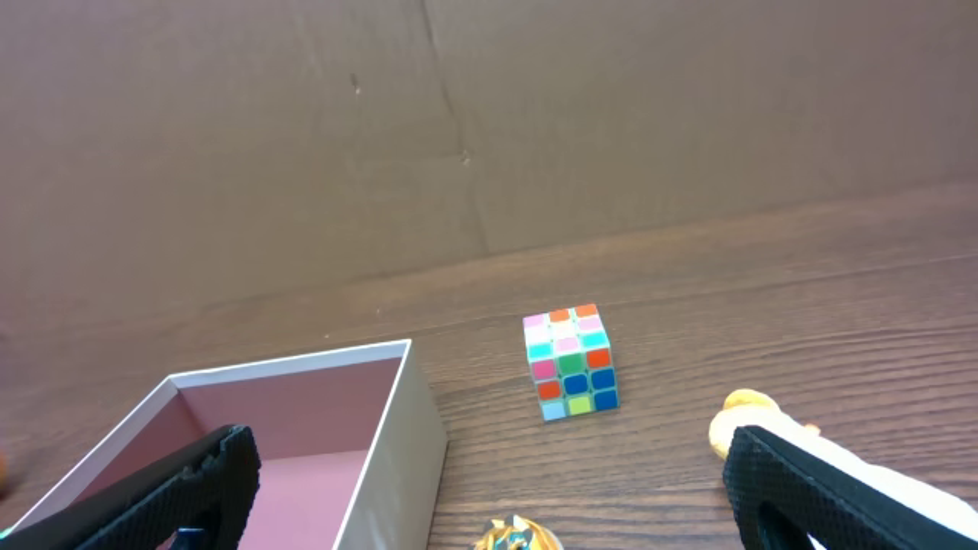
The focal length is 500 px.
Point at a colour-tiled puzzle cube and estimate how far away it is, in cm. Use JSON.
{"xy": [569, 346], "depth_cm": 33.9}
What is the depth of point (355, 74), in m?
0.549
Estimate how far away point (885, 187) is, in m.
0.552
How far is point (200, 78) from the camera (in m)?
0.567
